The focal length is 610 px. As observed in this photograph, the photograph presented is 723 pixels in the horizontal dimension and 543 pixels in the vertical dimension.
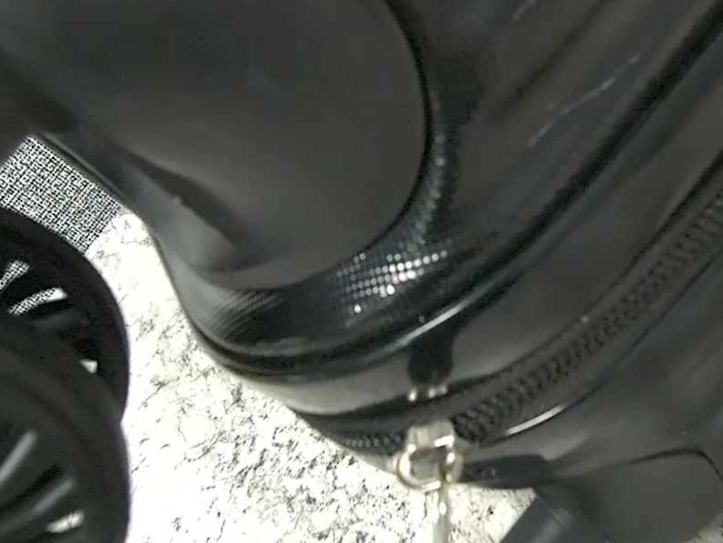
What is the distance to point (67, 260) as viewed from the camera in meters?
0.102

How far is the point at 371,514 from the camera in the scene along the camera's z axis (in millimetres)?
253

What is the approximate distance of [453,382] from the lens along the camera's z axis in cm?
9.9

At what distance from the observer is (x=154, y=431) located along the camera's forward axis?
0.410 m

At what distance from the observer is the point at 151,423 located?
1.374ft

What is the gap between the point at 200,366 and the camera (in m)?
0.419

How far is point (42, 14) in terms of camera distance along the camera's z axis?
0.213ft

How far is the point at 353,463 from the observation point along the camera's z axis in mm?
275
